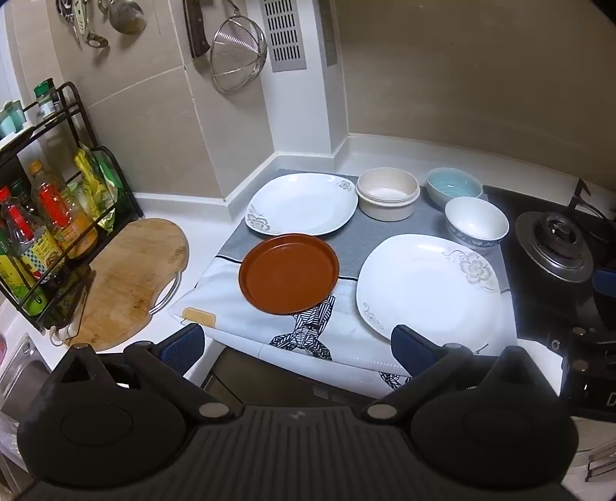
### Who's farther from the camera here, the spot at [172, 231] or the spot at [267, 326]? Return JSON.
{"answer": "spot at [172, 231]"}

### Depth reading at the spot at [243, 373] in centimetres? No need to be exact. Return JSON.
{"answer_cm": 37}

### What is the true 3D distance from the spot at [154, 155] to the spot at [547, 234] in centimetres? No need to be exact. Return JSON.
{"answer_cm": 80}

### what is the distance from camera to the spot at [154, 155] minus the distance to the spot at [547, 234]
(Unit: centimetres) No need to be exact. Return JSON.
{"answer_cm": 15}

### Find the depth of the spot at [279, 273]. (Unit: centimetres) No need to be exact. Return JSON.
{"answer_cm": 44}

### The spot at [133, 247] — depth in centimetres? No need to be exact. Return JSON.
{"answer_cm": 55}

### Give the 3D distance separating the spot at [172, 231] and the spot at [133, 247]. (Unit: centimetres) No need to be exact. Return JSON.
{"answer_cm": 10}

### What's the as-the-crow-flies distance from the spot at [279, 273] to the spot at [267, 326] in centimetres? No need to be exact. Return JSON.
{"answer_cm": 10}

